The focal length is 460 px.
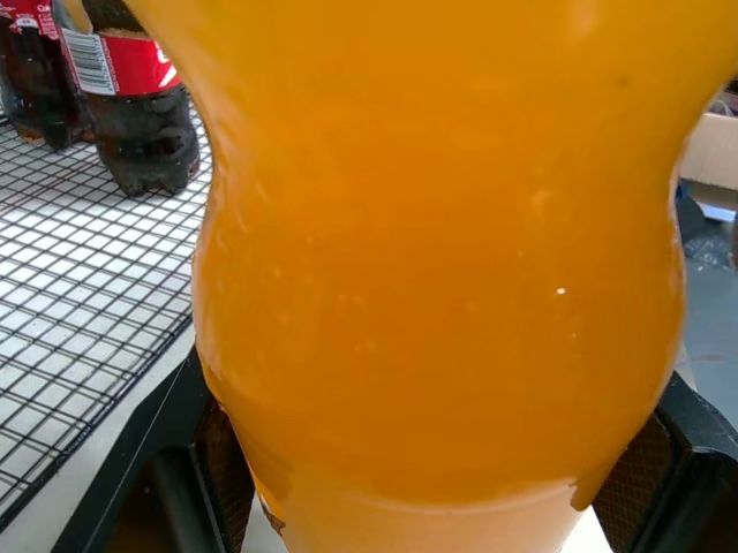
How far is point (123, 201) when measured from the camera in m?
0.290

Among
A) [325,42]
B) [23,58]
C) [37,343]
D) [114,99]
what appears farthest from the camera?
[23,58]

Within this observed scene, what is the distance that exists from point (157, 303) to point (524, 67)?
22.1 cm

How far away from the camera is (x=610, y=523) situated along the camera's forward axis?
71 millimetres

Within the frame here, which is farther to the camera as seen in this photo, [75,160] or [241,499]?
[75,160]

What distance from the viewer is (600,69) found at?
0.043 metres

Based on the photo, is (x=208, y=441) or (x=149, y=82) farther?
(x=149, y=82)

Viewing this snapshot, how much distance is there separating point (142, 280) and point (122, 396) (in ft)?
0.241

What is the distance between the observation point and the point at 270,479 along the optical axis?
6.4 centimetres

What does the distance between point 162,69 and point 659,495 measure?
282mm

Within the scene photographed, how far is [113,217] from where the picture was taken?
0.277 m

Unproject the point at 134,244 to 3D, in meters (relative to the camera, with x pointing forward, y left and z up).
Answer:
(0.259, 0.134, 0.019)

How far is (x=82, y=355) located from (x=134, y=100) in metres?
0.142

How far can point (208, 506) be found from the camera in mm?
64

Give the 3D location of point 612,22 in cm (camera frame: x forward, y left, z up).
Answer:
(4.1, -2.3, 2.4)

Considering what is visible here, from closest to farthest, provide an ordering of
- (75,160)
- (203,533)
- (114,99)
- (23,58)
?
(203,533) → (114,99) → (23,58) → (75,160)

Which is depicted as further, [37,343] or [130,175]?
[130,175]

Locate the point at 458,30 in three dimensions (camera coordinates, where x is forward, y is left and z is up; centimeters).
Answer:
(4.1, -0.8, 2.2)

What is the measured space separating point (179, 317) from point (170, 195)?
11.6 cm

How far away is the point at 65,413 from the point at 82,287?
0.078 m

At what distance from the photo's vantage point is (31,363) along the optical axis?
193mm

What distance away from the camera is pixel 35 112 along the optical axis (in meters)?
0.308

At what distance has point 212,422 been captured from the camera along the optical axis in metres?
0.063
